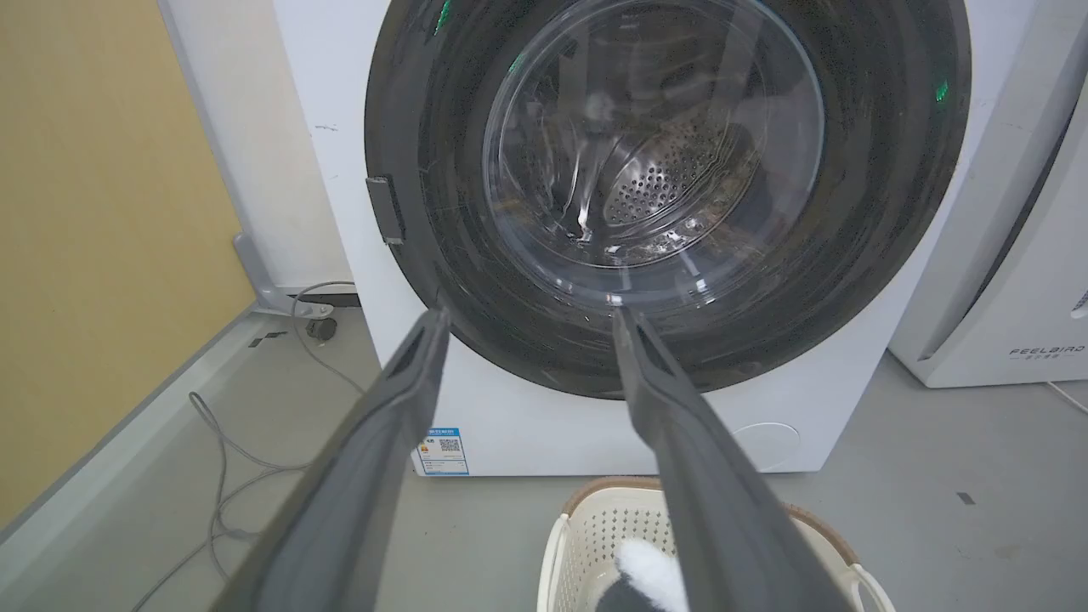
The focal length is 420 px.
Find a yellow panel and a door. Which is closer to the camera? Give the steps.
Yellow panel: pixel (93, 238), depth ~ 66.5 cm
Door: pixel (875, 212), depth ~ 35.6 cm
Depths: 35.6 < 66.5
Answer: door
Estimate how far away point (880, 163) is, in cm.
33.7
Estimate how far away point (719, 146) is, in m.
0.415
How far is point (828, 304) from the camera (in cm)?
39.9
